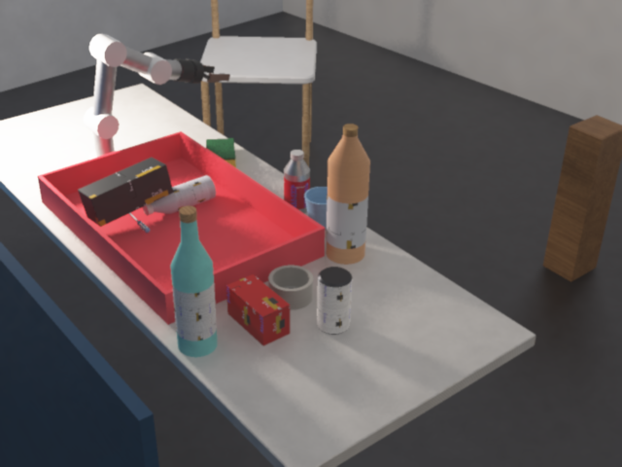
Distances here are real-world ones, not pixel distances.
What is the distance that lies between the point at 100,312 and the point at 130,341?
18.5 cm

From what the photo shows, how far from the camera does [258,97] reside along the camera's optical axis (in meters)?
4.149

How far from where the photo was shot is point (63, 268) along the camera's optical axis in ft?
9.620

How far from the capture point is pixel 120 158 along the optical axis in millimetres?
2182

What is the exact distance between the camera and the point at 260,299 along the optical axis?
1.668 m

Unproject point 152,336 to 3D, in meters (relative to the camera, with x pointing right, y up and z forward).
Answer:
(-0.313, -0.202, 1.700)

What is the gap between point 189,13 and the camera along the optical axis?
4759 mm

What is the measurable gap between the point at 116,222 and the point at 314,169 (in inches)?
63.28

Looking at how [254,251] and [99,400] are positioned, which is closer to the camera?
[99,400]

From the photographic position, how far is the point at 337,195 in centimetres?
181.2

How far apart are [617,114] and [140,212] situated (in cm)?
256.4

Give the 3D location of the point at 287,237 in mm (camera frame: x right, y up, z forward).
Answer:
(-55, -10, 1980)

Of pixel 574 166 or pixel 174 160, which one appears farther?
pixel 574 166

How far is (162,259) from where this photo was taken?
6.236 ft

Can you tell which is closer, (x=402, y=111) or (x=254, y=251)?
(x=254, y=251)

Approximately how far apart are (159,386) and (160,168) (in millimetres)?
751

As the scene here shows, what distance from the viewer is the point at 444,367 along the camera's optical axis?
5.307 feet
